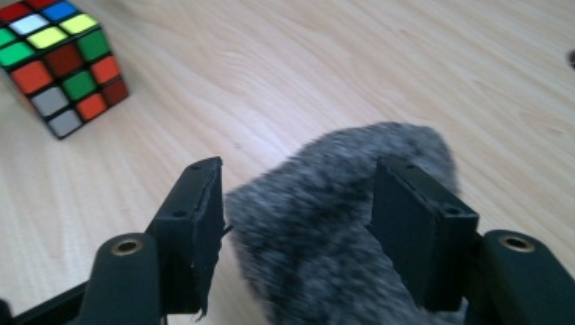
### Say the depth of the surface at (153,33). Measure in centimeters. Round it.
27 cm

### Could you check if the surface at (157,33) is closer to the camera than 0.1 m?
no

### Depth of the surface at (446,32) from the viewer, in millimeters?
300 mm

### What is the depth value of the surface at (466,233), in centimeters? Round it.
7 cm

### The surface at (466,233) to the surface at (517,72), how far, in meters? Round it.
0.26 m

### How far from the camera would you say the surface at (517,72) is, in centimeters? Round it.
27 cm

